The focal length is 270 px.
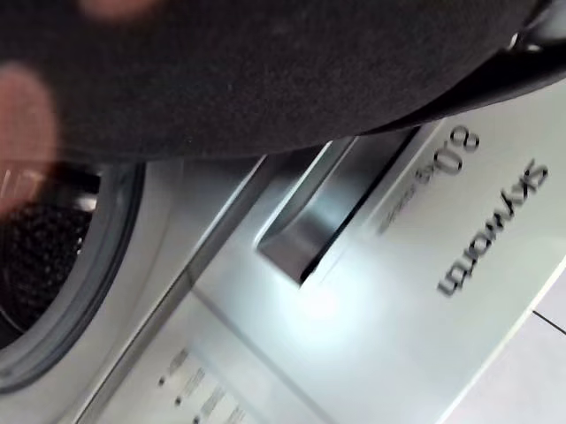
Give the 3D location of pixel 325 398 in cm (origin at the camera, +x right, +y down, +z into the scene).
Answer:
(1.2, 6.5, 9.7)

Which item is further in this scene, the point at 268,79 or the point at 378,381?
the point at 378,381

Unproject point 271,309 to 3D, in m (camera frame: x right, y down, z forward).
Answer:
(-0.008, 0.039, 0.116)

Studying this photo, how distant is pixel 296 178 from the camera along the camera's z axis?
0.149 metres

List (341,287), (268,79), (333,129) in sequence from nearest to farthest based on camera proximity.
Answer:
(268,79) → (333,129) → (341,287)

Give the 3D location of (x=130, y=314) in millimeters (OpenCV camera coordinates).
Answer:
(-79, 47, 132)

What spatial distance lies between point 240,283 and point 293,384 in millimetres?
48

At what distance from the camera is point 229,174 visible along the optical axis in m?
0.164

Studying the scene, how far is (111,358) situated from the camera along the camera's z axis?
0.123m

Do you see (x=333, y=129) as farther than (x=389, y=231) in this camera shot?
No

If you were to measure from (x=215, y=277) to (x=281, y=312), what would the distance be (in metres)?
0.038

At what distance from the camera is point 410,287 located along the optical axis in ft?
0.371

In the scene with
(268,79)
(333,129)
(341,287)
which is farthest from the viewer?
(341,287)

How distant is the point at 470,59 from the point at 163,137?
0.086 metres

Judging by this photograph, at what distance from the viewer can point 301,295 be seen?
11.7 cm

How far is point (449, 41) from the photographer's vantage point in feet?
0.215

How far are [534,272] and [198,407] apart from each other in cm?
14.6

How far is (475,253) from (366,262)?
0.046 metres

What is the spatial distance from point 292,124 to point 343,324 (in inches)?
3.16

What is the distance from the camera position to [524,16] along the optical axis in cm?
6.6

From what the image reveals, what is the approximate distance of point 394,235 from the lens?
12.5 cm

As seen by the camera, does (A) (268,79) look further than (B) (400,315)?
No

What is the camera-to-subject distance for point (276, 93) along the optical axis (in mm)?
64
